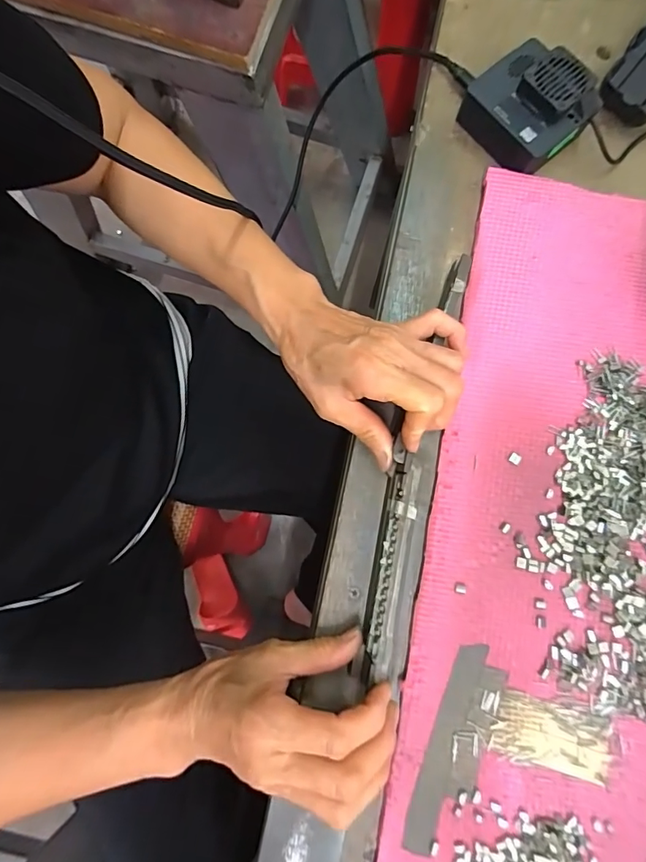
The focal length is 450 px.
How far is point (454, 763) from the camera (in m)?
0.28
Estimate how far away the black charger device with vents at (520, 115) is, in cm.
34.5
